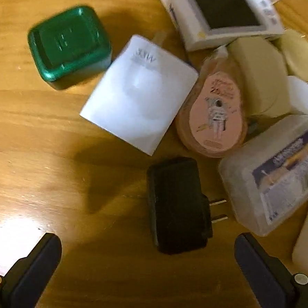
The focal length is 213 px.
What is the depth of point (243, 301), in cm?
17.8
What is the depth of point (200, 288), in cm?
16.4
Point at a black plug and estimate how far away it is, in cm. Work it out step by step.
Location: (175, 203)
Edges: (148, 210), (208, 200)
Apparent span = √((208 - 148)² + (210 - 200)²) = 61 px
Real span ≈ 3.8 cm
Depth = focal length × real span / apparent span = 213 × 3.8 / 61 = 13.3 cm
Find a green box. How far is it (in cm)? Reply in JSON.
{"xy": [69, 45], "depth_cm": 8.1}
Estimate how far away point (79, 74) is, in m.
0.09
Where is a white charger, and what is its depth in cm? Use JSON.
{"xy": [141, 95], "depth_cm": 10.5}
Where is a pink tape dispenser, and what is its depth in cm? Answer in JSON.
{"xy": [213, 112], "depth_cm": 12.1}
